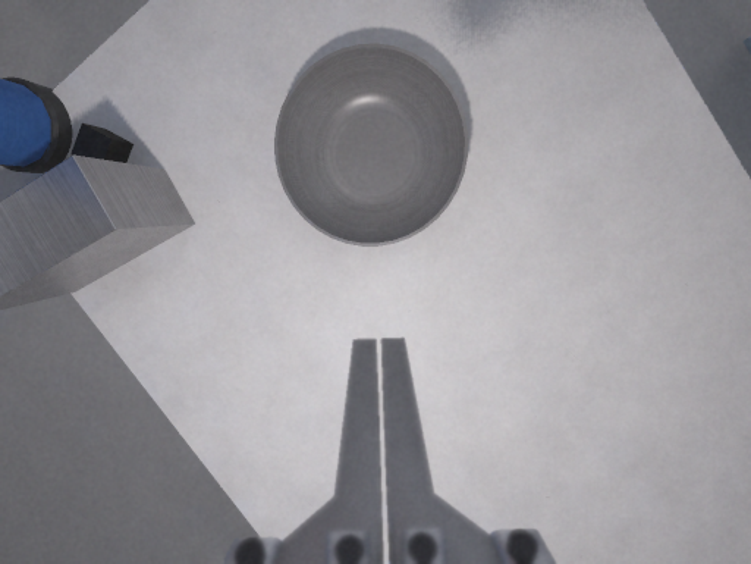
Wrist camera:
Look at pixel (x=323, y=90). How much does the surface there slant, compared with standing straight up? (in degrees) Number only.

43

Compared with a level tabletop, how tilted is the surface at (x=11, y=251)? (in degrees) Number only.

0

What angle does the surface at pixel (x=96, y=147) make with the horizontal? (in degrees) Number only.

0

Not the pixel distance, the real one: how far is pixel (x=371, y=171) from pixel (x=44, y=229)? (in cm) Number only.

27.3

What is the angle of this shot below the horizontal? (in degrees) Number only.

79

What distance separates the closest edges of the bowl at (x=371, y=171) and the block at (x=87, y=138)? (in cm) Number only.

16.0

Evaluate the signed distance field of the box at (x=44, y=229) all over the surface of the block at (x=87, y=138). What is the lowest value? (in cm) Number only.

1.8

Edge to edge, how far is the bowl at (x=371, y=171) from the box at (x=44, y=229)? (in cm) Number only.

11.1

